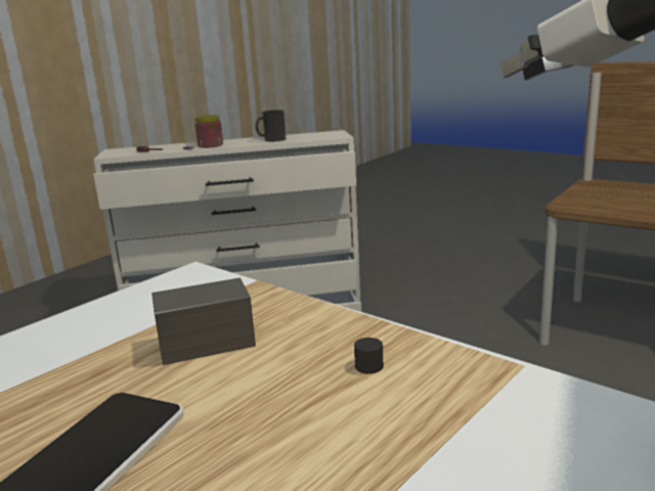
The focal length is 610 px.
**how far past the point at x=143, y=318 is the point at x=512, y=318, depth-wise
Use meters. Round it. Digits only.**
1.48

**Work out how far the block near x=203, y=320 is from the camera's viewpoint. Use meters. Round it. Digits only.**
0.56

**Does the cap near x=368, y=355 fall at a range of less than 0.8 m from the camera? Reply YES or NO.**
YES.

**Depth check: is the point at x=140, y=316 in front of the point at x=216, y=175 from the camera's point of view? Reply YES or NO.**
YES.

